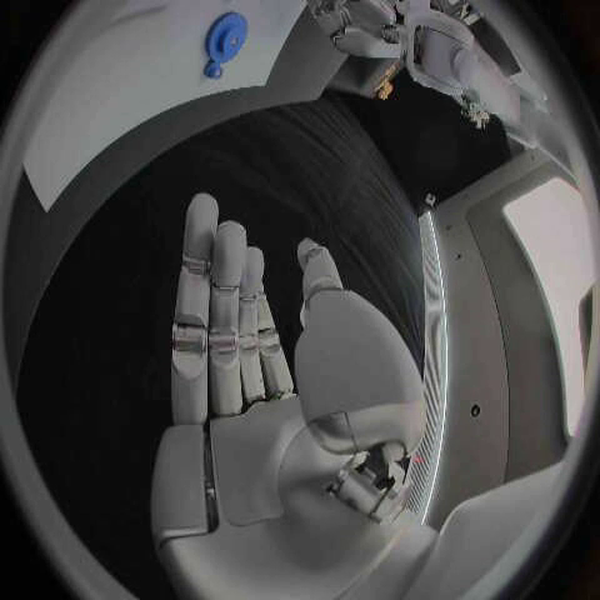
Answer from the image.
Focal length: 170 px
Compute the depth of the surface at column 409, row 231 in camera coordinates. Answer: 1.60 meters
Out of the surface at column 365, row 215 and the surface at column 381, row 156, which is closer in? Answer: The surface at column 365, row 215
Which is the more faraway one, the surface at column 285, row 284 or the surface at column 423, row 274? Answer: The surface at column 423, row 274
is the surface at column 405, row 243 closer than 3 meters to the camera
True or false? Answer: True
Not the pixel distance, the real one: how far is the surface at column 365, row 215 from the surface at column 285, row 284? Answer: 0.83 meters
